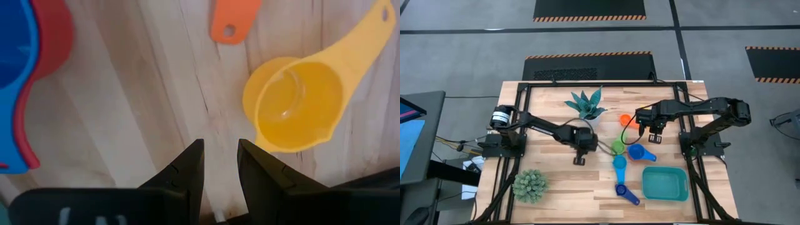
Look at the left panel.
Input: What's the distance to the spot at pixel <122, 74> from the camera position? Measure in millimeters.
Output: 167 mm.
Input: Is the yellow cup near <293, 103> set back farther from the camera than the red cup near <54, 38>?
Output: Yes.
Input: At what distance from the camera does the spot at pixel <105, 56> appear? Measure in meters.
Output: 0.159 m.
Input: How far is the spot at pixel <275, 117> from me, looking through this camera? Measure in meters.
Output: 0.200 m.
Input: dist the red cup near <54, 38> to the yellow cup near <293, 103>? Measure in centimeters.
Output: 19.6 cm.
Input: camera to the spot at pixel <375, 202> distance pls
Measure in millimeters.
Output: 35 mm.
